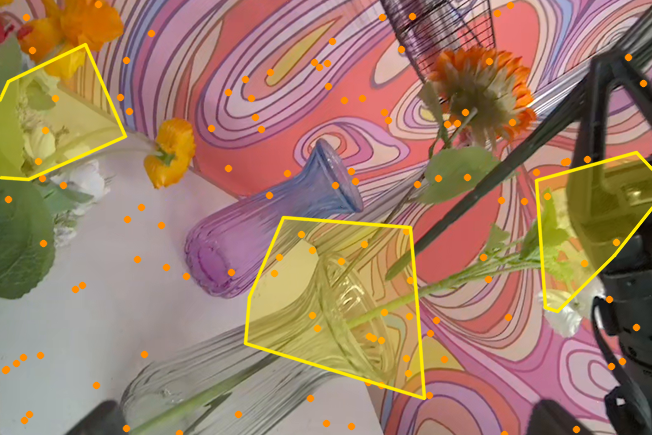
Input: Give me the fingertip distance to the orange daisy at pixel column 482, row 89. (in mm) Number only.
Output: 359
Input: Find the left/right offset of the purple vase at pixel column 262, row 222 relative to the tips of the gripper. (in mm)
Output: 73 to the left
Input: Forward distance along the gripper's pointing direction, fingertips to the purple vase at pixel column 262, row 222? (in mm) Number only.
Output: 375
